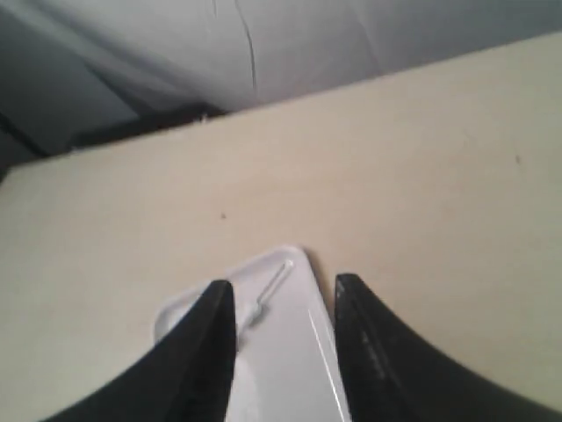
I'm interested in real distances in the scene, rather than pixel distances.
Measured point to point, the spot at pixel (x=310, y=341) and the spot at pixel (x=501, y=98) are 0.327 m apart.
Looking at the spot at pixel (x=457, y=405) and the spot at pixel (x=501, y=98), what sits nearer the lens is the spot at pixel (x=457, y=405).
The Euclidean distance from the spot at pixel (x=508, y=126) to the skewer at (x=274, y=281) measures 0.289 m.
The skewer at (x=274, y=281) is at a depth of 0.452 m.
